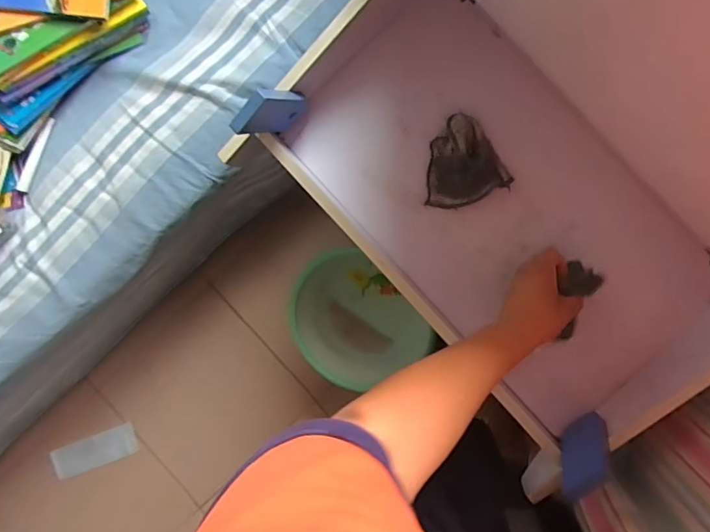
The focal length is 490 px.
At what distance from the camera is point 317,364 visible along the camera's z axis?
1.00 metres

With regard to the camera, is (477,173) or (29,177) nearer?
(477,173)

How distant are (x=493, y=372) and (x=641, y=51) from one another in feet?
1.33

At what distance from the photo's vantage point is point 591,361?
2.139ft

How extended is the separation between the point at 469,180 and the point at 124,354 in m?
1.03

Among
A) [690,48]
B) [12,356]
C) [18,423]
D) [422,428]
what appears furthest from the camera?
[18,423]

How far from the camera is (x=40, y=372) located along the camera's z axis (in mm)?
1066

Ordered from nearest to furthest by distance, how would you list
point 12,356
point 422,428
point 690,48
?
1. point 422,428
2. point 690,48
3. point 12,356

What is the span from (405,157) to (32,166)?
61.5cm

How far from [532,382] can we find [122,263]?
2.245ft

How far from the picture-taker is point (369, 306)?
103.9cm

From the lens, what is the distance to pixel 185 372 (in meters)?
1.42

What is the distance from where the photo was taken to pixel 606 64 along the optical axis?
0.53 meters

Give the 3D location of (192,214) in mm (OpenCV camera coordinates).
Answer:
(-277, -93, 902)

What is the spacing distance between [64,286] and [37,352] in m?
0.18

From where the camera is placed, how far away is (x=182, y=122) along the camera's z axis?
824 millimetres

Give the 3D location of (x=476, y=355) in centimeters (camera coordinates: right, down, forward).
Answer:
(11.2, 8.0, 43.8)

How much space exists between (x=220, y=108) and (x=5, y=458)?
126.4 centimetres

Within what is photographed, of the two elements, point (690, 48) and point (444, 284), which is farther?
point (444, 284)

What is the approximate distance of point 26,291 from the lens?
897 millimetres

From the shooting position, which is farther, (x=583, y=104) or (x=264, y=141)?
(x=264, y=141)

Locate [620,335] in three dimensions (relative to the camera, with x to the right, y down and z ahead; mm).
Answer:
(368, 97, 640)

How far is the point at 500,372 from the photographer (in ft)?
1.51
